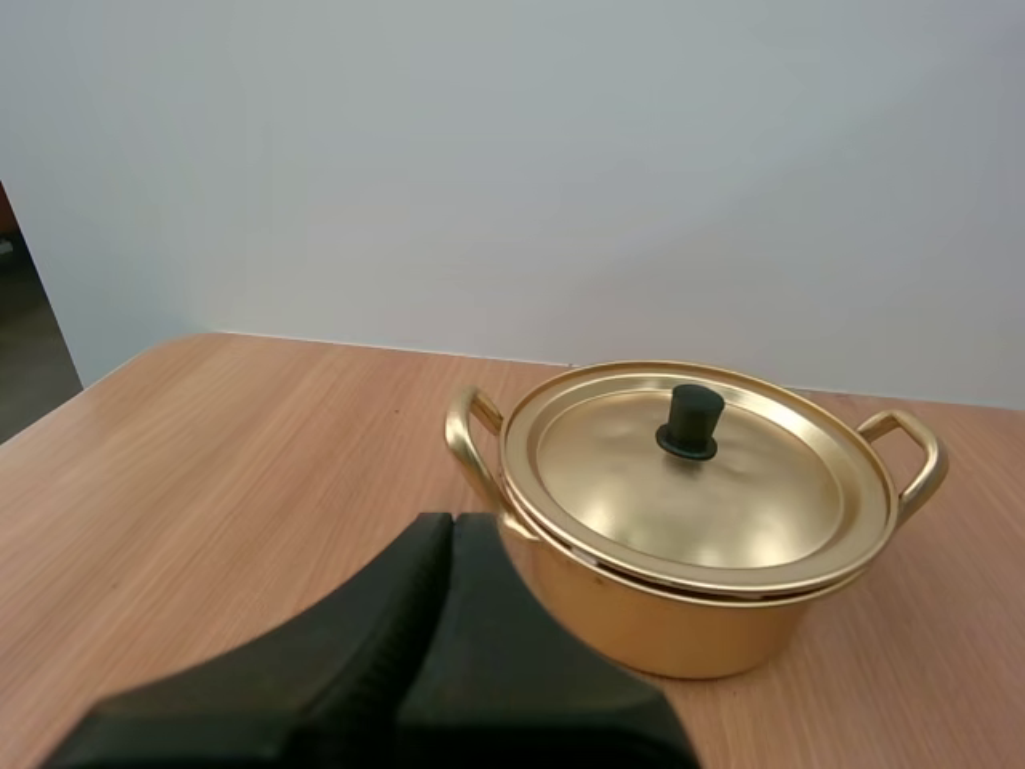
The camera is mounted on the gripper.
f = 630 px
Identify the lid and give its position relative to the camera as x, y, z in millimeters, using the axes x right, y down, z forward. (78, 41, 252)
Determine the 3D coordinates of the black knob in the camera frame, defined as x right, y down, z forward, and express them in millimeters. (68, 23, 264)
